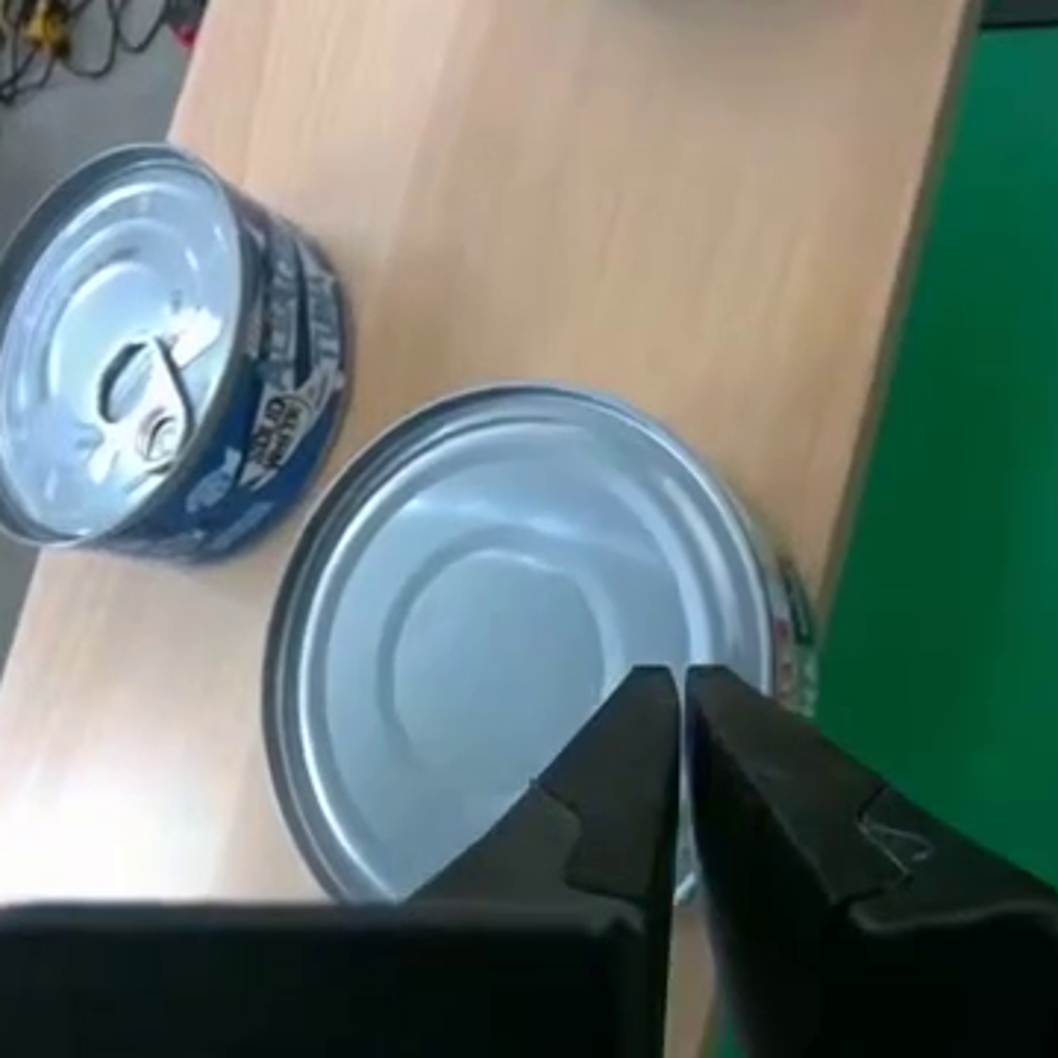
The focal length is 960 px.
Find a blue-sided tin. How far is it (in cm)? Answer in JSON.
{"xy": [157, 368], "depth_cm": 18.7}
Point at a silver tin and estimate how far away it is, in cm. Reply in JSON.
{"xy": [530, 556], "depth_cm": 12.5}
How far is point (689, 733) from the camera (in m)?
0.091
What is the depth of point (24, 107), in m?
2.115
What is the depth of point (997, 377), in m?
0.284
